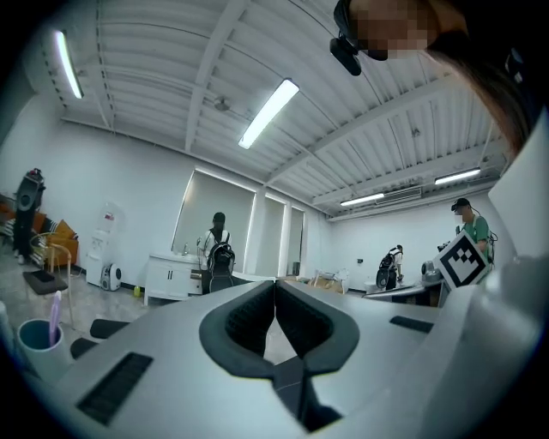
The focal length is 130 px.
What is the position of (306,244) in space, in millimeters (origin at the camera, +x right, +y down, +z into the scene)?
(1124, 931, 4416)

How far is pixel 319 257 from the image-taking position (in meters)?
4.643

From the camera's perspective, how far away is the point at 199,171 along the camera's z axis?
9.394 ft

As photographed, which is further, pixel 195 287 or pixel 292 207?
pixel 292 207

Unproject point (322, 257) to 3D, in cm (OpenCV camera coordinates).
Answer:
(188.5, 153.8, 476.4)

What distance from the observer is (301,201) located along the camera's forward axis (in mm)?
4672

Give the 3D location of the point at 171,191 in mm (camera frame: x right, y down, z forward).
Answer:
(-2262, -586, 2371)

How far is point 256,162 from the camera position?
306.3cm

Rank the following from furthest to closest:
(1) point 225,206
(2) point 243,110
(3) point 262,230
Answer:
(3) point 262,230, (1) point 225,206, (2) point 243,110

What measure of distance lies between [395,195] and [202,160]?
219.42 inches

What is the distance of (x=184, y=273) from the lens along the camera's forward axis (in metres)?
1.841

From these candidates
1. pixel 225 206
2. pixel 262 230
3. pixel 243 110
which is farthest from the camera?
pixel 262 230

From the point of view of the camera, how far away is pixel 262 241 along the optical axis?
3.648 metres

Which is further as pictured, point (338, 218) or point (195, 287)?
point (338, 218)

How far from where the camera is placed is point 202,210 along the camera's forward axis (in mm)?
2822

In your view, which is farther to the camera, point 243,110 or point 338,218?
point 338,218

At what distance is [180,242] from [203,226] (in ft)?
2.049

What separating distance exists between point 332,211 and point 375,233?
183.1cm

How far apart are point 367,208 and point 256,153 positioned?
13.583ft

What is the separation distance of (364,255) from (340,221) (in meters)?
1.655

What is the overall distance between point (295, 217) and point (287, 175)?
167.0cm

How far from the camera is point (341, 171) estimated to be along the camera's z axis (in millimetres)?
2951

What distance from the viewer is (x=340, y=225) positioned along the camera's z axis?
16.395ft
